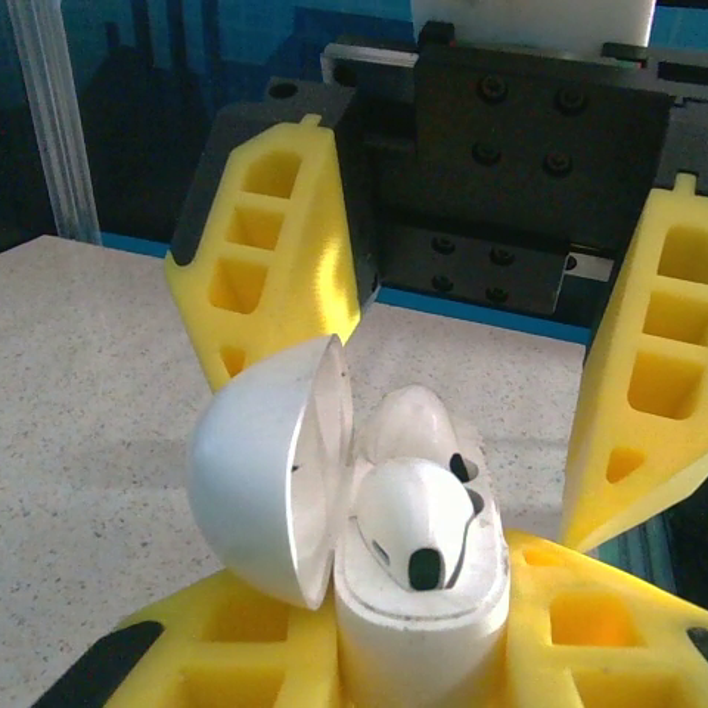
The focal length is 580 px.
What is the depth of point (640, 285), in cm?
9.5
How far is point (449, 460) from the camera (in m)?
0.082
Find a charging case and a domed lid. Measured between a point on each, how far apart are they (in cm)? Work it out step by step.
Charging case: pixel (422, 598), depth ≈ 5.9 cm
Domed lid: pixel (260, 487), depth ≈ 5.8 cm
Gap across the image ≈ 2.0 cm
Depth gap = 5.9 - 5.8 = 0.1 cm
Distance = √(gap across the image² + depth gap²) = √(2.0² + 0.1²) = 2.0 cm
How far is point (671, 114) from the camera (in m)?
0.105
